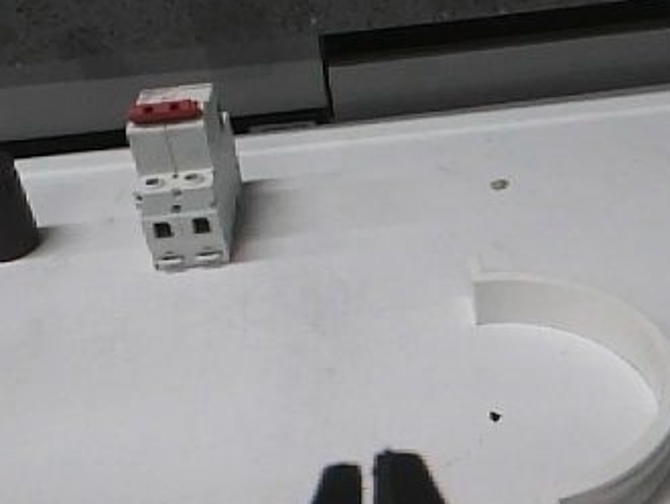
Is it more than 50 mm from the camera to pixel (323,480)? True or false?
true
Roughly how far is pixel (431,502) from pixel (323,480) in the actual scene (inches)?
Roughly 0.5 in.
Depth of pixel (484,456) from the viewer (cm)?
The camera is 34.1 cm from pixel (484,456).
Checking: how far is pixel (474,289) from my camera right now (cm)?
Looks like 39.6 cm.
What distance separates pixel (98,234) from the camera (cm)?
Pixel (98,234) sits about 50.4 cm away.
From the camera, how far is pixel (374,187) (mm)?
Estimated at 508 mm.
